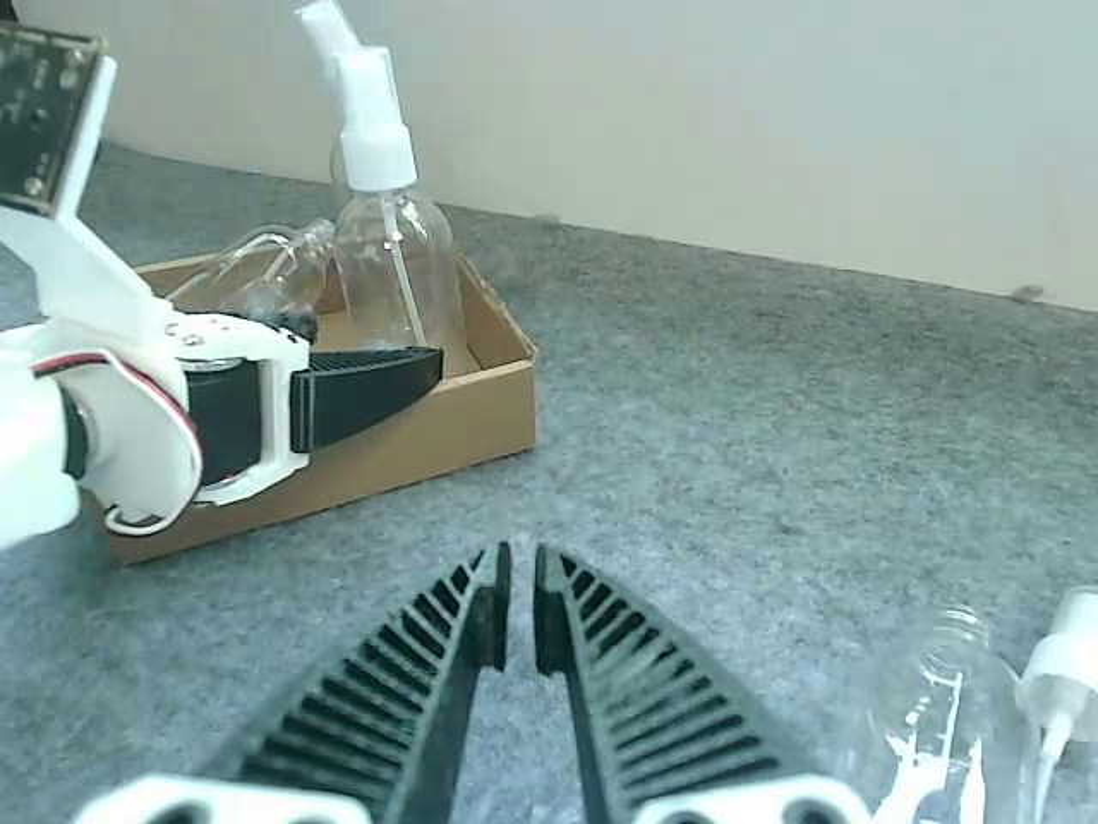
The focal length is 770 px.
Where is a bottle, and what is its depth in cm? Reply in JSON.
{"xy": [939, 751], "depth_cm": 20.3}
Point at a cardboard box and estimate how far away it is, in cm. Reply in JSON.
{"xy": [474, 419], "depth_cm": 28.4}
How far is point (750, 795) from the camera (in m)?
0.073
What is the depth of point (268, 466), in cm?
22.7
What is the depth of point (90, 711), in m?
0.218
